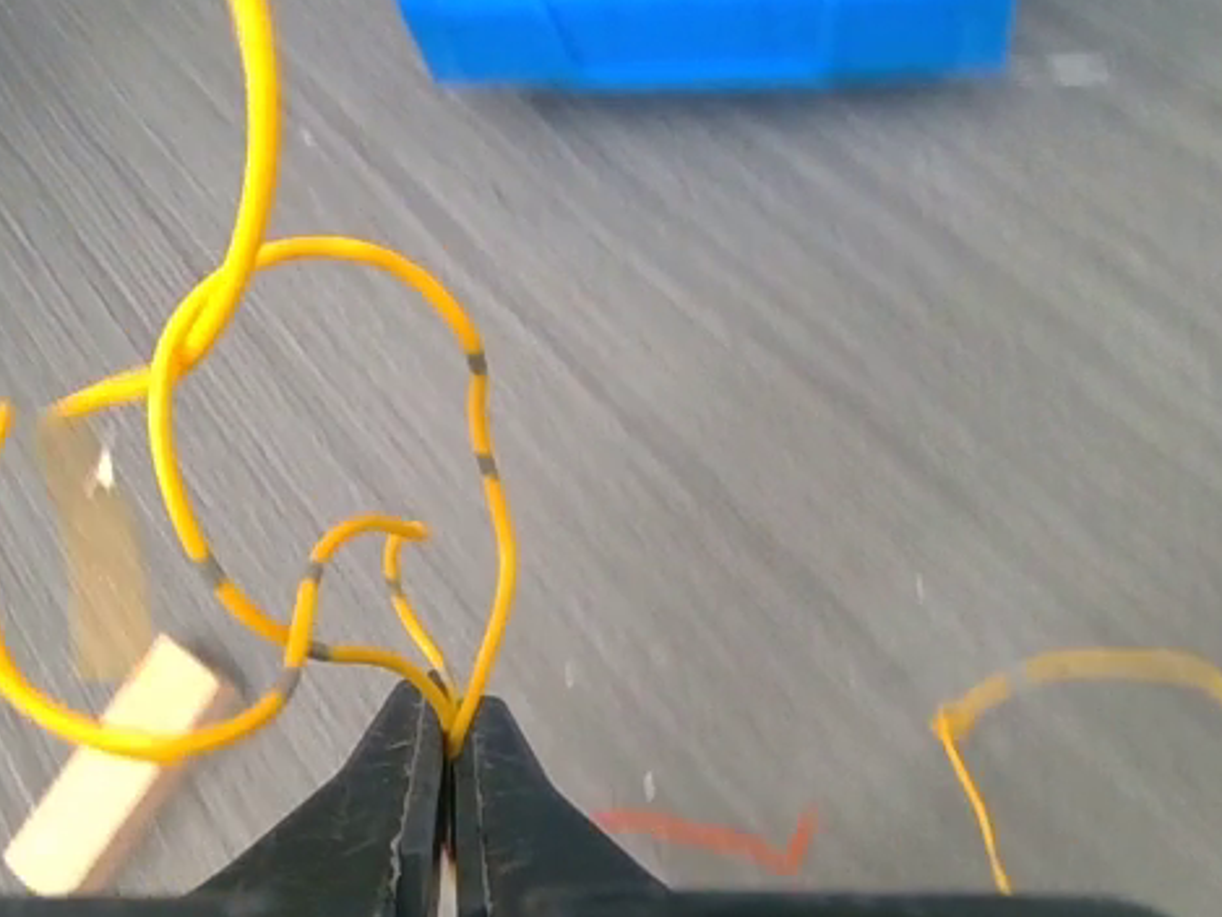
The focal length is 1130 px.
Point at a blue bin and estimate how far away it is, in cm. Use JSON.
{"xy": [621, 24], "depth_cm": 28.7}
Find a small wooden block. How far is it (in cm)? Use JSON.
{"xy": [84, 829], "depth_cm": 29.9}
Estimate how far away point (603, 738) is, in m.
0.28
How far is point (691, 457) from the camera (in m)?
0.29
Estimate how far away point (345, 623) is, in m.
0.31
